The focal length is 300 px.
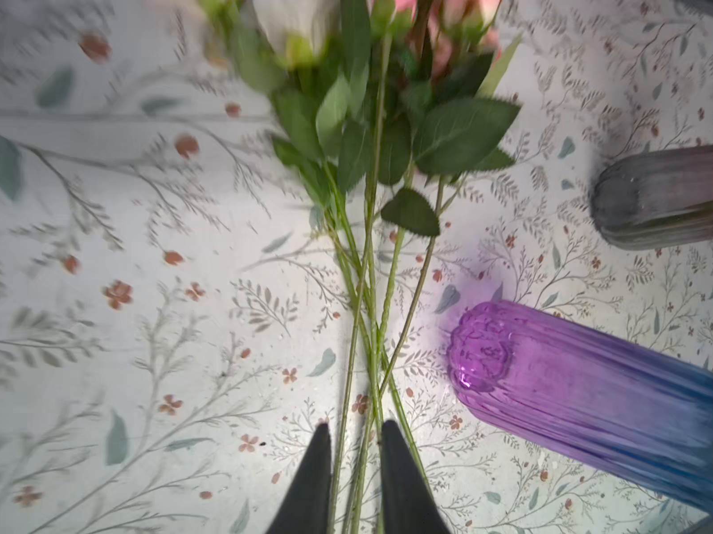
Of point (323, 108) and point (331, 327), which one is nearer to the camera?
point (323, 108)

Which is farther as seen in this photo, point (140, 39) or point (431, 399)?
point (431, 399)

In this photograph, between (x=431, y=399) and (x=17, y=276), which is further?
(x=431, y=399)

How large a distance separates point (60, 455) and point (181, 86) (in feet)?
0.79

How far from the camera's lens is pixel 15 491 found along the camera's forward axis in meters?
0.18

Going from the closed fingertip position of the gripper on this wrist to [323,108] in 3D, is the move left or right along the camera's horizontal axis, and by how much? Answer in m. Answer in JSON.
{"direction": "left", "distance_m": 0.020}

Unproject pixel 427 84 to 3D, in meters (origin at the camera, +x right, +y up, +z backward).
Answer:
(0.047, 0.113, -0.198)

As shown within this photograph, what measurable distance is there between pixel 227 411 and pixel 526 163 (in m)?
0.36

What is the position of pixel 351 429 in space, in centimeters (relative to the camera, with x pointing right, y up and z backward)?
(-0.4, -13.1, -25.8)

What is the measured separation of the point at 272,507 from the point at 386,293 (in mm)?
184

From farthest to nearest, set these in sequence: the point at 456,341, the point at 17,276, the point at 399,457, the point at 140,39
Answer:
the point at 456,341 > the point at 140,39 > the point at 17,276 > the point at 399,457

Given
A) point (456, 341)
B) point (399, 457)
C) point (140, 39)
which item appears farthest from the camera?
point (456, 341)

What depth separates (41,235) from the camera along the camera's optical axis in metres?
0.18

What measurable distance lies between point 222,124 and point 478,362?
0.28 m

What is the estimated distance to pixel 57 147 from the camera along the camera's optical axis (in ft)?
0.61

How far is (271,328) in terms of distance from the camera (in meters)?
0.23

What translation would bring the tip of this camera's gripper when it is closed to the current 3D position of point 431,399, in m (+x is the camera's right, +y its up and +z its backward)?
(0.072, -0.067, -0.191)

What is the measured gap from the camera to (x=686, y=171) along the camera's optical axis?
0.29 meters

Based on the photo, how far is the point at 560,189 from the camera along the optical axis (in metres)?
0.34

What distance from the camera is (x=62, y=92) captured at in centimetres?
18.8

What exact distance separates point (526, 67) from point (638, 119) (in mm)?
198

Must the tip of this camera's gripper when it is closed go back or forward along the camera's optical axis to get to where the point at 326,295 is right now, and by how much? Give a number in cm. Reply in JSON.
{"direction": "forward", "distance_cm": 15.5}

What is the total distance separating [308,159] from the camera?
0.729 ft

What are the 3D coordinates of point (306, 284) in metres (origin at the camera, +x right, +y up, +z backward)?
(-0.040, -0.013, -0.243)

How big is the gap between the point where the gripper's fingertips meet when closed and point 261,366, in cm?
15.7

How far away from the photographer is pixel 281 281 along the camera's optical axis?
0.24m

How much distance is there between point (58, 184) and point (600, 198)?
1.636ft
